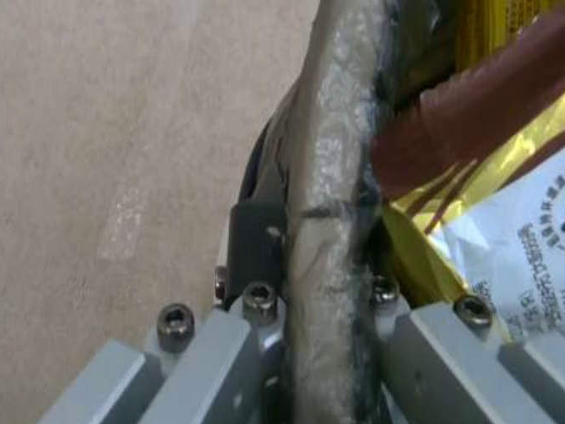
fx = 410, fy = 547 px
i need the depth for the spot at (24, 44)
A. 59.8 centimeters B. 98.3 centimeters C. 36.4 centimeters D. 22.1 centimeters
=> A. 59.8 centimeters
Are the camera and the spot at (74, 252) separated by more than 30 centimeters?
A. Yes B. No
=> A. Yes
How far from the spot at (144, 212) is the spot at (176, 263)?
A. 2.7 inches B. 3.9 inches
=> A. 2.7 inches
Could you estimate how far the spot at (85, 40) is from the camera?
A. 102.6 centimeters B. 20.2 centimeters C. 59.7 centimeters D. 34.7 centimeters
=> C. 59.7 centimeters
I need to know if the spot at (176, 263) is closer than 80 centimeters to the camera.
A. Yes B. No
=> A. Yes
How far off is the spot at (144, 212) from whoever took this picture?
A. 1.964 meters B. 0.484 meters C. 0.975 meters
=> B. 0.484 meters
